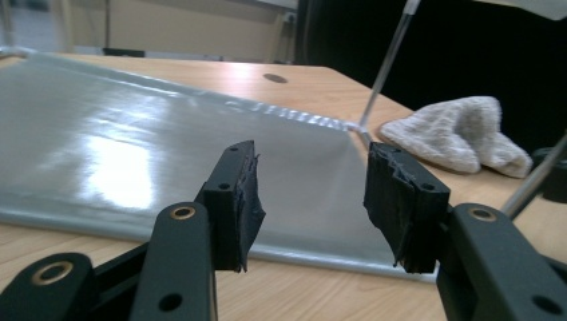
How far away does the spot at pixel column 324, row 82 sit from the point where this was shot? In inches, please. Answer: That's 25.0 in.
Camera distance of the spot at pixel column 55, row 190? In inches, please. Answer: Looks like 8.1 in.
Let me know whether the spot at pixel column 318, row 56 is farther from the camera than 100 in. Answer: no
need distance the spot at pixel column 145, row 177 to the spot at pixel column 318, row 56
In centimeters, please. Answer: Best guess: 141.8 cm.
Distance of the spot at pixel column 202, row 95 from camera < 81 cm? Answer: yes
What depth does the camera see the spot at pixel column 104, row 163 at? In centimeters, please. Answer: Approximately 24.1 cm.
